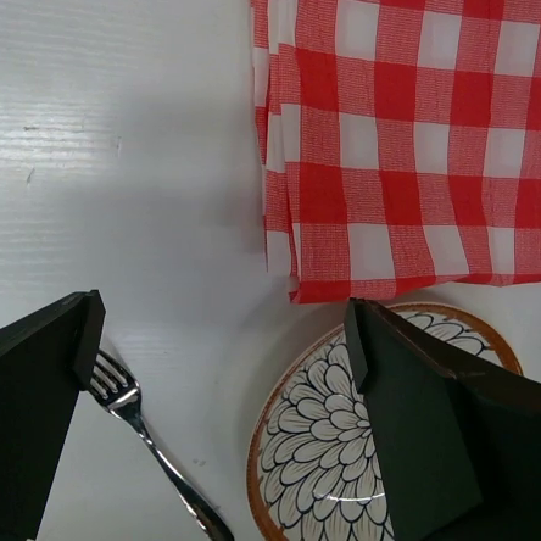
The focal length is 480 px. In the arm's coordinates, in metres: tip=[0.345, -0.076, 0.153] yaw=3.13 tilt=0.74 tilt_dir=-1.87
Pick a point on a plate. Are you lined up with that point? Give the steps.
Plate: pixel (314, 483)
Spot straight below the gripper: (171, 239)
Gap right in the picture ≈ 0.097 m
Gap up in the picture ≈ -0.177 m
Picture right, in the arm's axes = (cos(yaw), sin(yaw)) = (cos(3.13), sin(3.13)) = (-1.000, 0.012)
Picture up, in the arm's axes = (-sin(yaw), cos(yaw)) = (-0.012, -1.000)
Move = gap right × picture right + gap up × picture up = 0.097 × (-1.000, 0.012) + (-0.177) × (-0.012, -1.000) = (-0.095, 0.178) m
Target = tip + move = (0.345, -0.076) + (-0.095, 0.178) = (0.250, 0.102) m
Length of the move = √((-0.095)² + 0.178²) = 0.202 m
Lined up (within 0.02 m)? 0.202 ≥ 0.02, so no
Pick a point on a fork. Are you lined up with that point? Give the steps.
Fork: pixel (113, 388)
Spot straight below the gripper: (171, 239)
Gap right in the picture ≈ -0.037 m
Gap up in the picture ≈ -0.091 m
Picture right, in the arm's axes = (cos(yaw), sin(yaw)) = (cos(3.13), sin(3.13)) = (-1.000, 0.012)
Picture up, in the arm's axes = (-sin(yaw), cos(yaw)) = (-0.012, -1.000)
Move = gap right × picture right + gap up × picture up = -0.037 × (-1.000, 0.012) + (-0.091) × (-0.012, -1.000) = (0.038, 0.091) m
Target = tip + move = (0.345, -0.076) + (0.038, 0.091) = (0.383, 0.015) m
Length of the move = √(0.038² + 0.091²) = 0.099 m
Lined up (within 0.02 m)? 0.099 ≥ 0.02, so no
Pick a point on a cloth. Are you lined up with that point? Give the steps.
Cloth: pixel (441, 96)
Spot straight below the gripper: (171, 239)
Gap right in the picture ≈ 0.166 m
Gap up in the picture ≈ 0.086 m
Picture right, in the arm's axes = (cos(yaw), sin(yaw)) = (cos(3.13), sin(3.13)) = (-1.000, 0.012)
Picture up, in the arm's axes = (-sin(yaw), cos(yaw)) = (-0.012, -1.000)
Move = gap right × picture right + gap up × picture up = 0.166 × (-1.000, 0.012) + 0.086 × (-0.012, -1.000) = (-0.167, -0.084) m
Target = tip + move = (0.345, -0.076) + (-0.167, -0.084) = (0.178, -0.160) m
Length of the move = √((-0.167)² + (-0.084)²) = 0.187 m
Lined up (within 0.02 m)? 0.187 ≥ 0.02, so no
